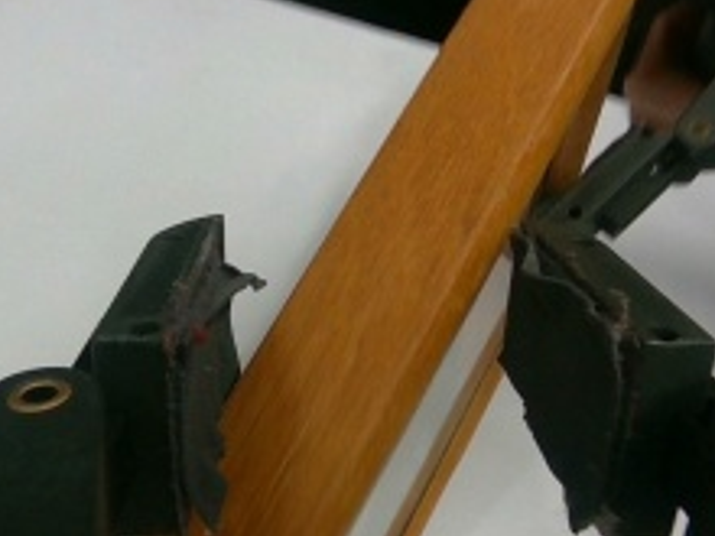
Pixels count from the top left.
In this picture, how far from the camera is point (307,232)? approximately 344 mm
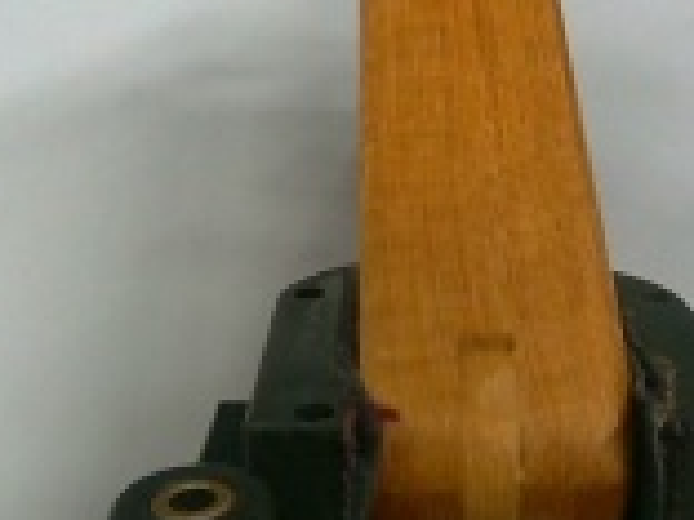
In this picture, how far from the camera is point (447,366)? approximately 76 mm
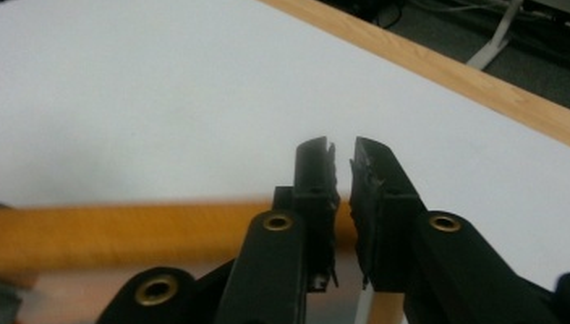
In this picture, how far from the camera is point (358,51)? approximately 404 mm
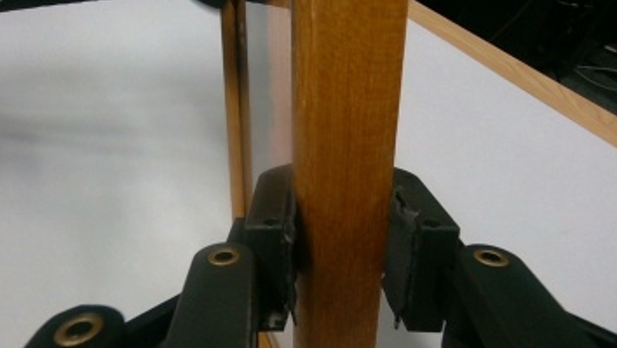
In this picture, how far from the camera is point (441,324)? approximately 79 mm
